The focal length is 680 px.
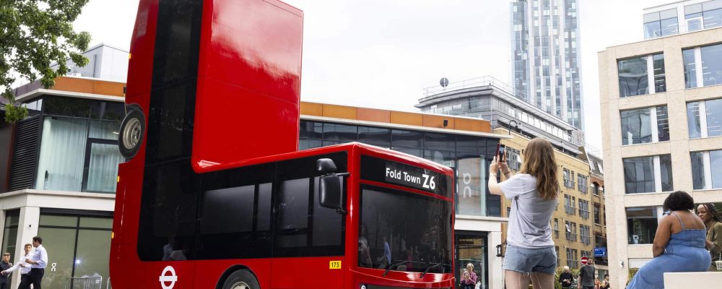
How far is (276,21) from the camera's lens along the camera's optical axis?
12.4m

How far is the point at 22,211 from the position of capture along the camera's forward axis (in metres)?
27.0

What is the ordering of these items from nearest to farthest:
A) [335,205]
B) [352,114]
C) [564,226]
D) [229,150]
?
1. [335,205]
2. [229,150]
3. [352,114]
4. [564,226]

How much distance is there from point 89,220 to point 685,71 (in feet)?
114

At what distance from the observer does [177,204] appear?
1059 centimetres

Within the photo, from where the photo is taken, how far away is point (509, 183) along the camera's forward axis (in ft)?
16.3

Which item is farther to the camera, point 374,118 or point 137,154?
point 374,118

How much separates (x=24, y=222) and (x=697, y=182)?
35425 millimetres

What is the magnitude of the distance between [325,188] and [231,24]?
14.1ft

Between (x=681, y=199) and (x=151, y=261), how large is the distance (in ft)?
26.0

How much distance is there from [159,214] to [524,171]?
7315 mm

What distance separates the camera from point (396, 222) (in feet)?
29.8

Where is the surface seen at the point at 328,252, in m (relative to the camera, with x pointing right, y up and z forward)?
(-0.41, -1.35, 8.58)

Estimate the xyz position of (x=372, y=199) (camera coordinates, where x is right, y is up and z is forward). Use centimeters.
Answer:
(15, -71, 890)

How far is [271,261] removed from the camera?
9.12m

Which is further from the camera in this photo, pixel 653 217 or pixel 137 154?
pixel 653 217

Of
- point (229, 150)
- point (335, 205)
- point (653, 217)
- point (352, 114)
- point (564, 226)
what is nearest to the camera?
point (335, 205)

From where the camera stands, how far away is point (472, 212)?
34719 mm

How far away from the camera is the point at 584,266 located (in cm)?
2120

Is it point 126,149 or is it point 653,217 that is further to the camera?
point 653,217

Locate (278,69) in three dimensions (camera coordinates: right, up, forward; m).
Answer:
(-1.46, 1.32, 12.10)

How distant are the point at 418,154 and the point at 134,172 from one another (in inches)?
925

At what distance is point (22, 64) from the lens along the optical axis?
1653 cm
